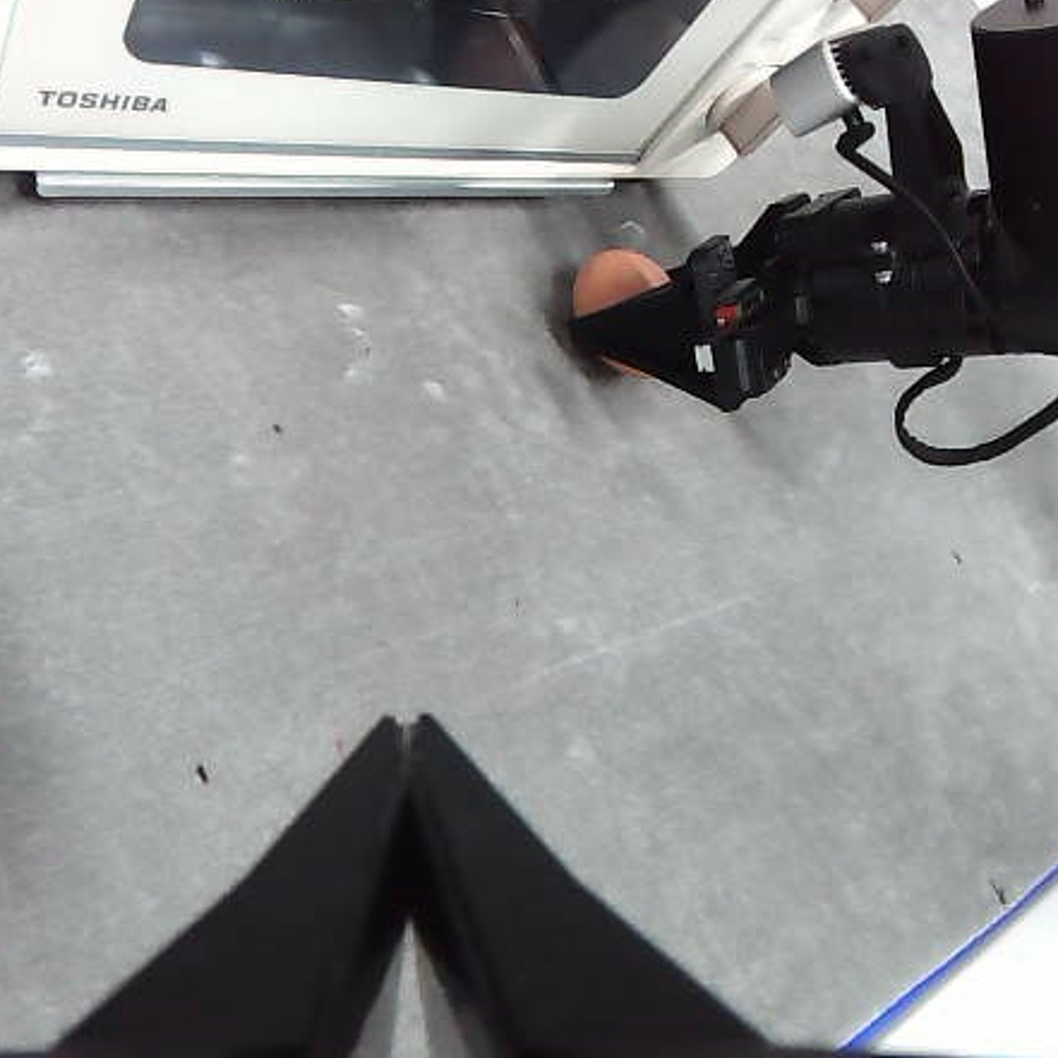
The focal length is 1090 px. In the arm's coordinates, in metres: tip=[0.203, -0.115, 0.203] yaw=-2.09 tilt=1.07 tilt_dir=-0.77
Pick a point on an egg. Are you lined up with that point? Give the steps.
Egg: at (612, 281)
Spot straight below the gripper: (88, 1054)
Offset right in the picture ~ 0.156 m
Offset up in the picture ~ 0.295 m
Picture right, in the arm's axes = (cos(yaw), sin(yaw)) = (cos(-2.09), sin(-2.09)) = (-0.496, -0.868)
Picture up, in the arm's axes = (-sin(yaw), cos(yaw)) = (0.868, -0.496)
Move = offset right * picture right + offset up * picture up = 0.156 * (-0.496, -0.868) + 0.295 * (0.868, -0.496) = (0.179, -0.282) m
Target = tip + move = (0.203, -0.115) + (0.179, -0.282) = (0.382, -0.397) m
Distance to move = sqrt(0.179**2 + (-0.282)**2) = 0.334 m
Lined up (within 0.02 m)? 0.334 >= 0.02, so no
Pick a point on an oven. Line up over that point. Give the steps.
Oven: at (344, 27)
Spot straight below the gripper: (88, 1054)
Offset right in the picture ~ 0.010 m
Offset up in the picture ~ 0.280 m
Picture right, in the arm's axes = (cos(yaw), sin(yaw)) = (cos(-2.09), sin(-2.09)) = (-0.496, -0.868)
Picture up, in the arm's axes = (-sin(yaw), cos(yaw)) = (0.868, -0.496)
Move = offset right * picture right + offset up * picture up = 0.010 * (-0.496, -0.868) + 0.280 * (0.868, -0.496) = (0.238, -0.148) m
Target = tip + move = (0.203, -0.115) + (0.238, -0.148) = (0.441, -0.263) m
Distance to move = sqrt(0.238**2 + (-0.148)**2) = 0.280 m
Lined up before the move (within 0.02 m)? 0.280 >= 0.02, so no
